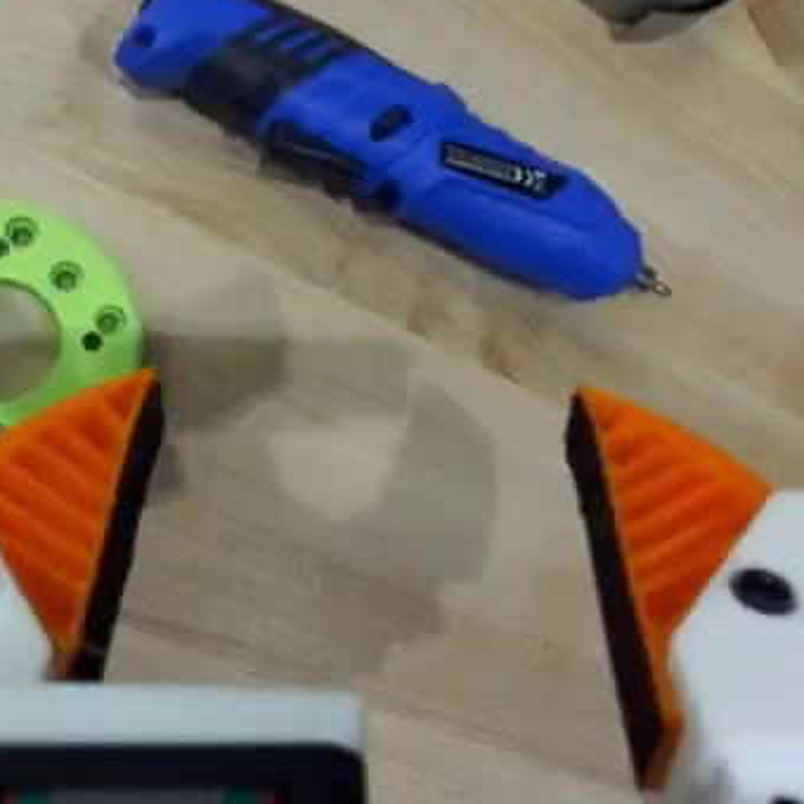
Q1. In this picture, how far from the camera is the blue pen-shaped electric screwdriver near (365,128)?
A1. 11.3 in

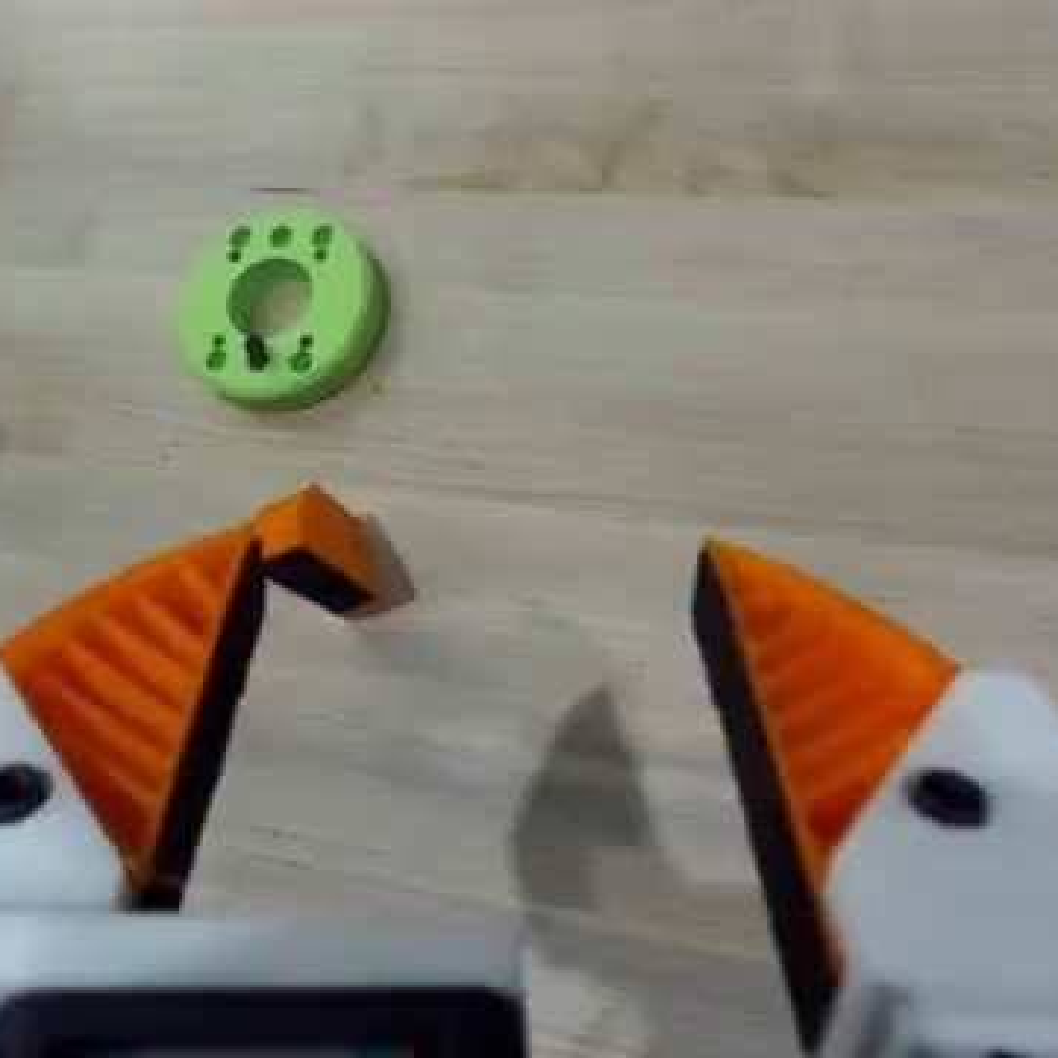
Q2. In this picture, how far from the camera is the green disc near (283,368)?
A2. 17.3 in

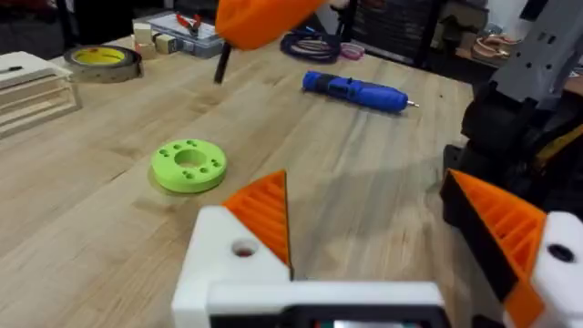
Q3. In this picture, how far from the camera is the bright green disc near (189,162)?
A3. 16.8 in

